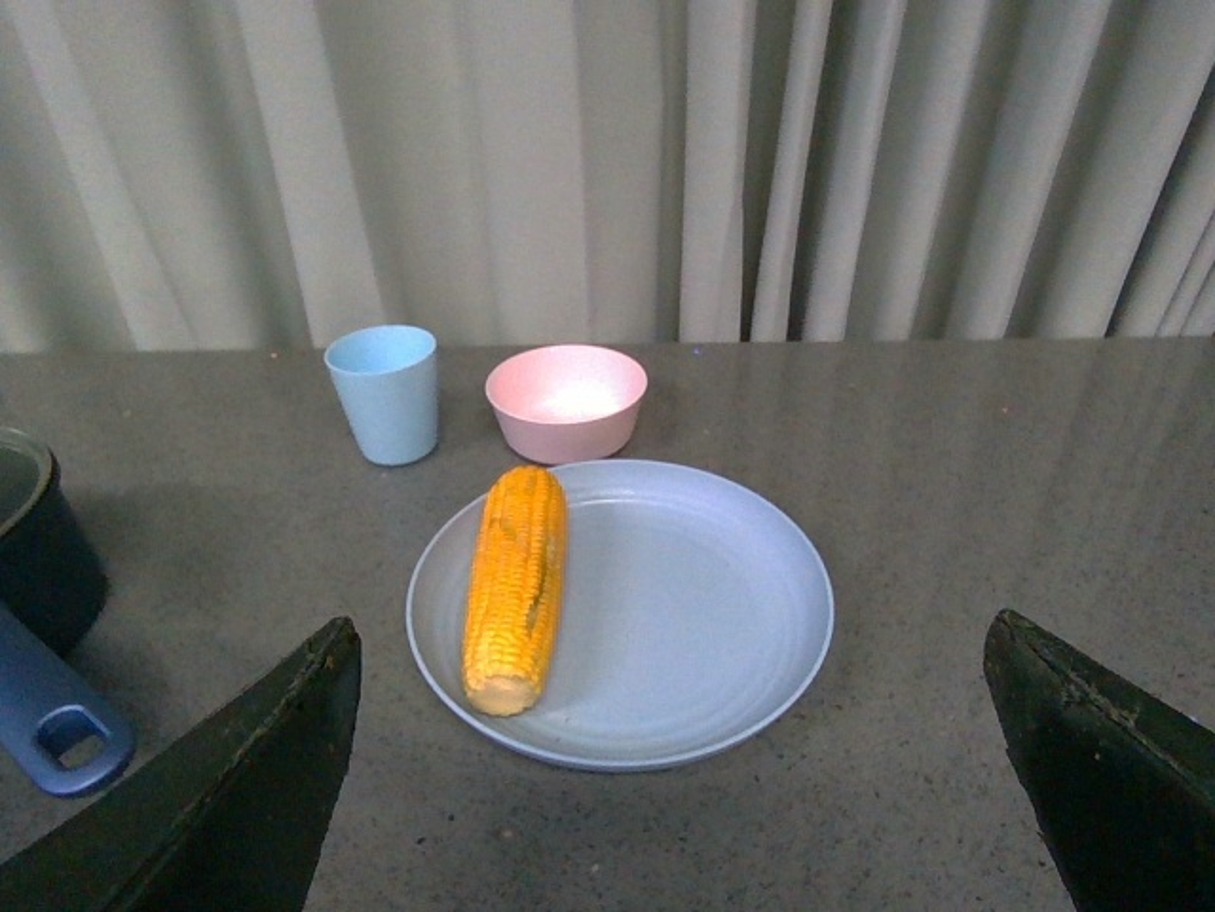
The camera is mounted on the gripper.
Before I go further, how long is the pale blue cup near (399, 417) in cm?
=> I'd guess 10.2 centimeters.
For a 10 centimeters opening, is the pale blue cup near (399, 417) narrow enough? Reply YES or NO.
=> YES.
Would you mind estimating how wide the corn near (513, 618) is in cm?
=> It measures about 4.7 centimeters.
